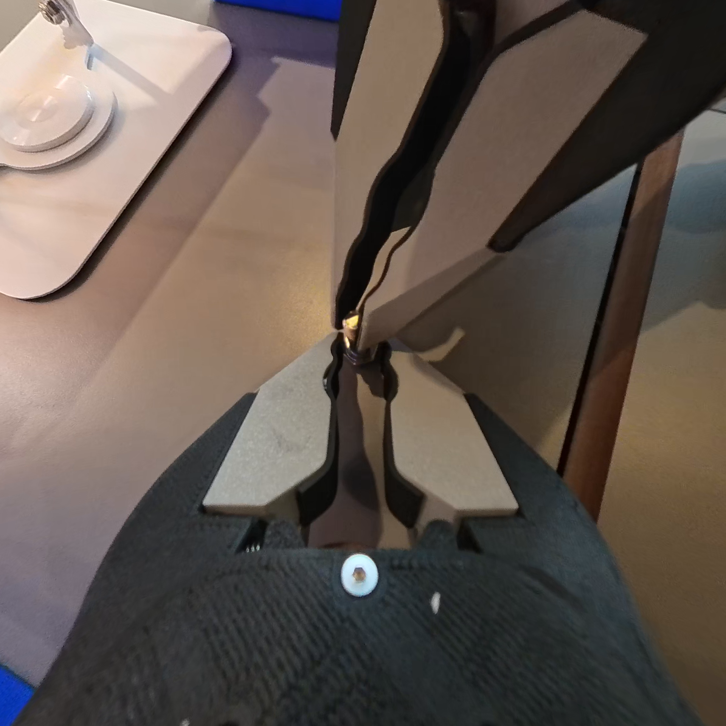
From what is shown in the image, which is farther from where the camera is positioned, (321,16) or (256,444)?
(321,16)

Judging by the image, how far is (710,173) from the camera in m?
0.171

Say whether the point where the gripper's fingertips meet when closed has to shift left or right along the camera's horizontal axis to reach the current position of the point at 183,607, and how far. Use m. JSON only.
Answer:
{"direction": "left", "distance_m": 0.027}

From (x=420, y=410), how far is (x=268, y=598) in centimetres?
5.7

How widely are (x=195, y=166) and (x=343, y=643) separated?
0.244m

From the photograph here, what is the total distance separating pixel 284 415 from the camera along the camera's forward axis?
0.086 m

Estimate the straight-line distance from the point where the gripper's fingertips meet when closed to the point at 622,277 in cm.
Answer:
14.0

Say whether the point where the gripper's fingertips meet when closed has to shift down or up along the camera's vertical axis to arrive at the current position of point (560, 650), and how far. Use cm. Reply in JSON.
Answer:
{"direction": "down", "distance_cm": 5.5}

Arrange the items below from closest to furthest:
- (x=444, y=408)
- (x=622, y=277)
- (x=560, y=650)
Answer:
(x=560, y=650) < (x=444, y=408) < (x=622, y=277)

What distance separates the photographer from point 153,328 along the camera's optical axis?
16.6cm

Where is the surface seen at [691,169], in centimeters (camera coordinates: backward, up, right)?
(-17.2, 10.9, 18.5)

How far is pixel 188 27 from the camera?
220mm

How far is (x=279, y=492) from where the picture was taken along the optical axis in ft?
0.217

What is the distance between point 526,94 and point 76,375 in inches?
8.62

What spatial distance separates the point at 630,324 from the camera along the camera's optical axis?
0.153m

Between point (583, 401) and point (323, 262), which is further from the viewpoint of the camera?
point (323, 262)

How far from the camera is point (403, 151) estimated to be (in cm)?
8.5

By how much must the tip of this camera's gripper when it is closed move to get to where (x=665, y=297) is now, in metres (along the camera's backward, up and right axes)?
(-0.002, 0.018, 0.154)

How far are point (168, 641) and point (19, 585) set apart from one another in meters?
0.169

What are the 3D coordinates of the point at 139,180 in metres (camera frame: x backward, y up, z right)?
(-0.188, 0.112, -0.138)

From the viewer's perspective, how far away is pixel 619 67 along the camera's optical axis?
0.056m

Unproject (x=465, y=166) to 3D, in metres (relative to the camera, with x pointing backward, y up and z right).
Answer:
(-0.075, 0.049, 0.025)

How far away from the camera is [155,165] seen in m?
0.194

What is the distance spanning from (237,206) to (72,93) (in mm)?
139

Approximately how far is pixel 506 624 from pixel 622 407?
14.1cm

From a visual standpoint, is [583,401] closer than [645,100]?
No

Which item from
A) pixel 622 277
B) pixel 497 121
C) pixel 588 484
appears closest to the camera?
pixel 497 121
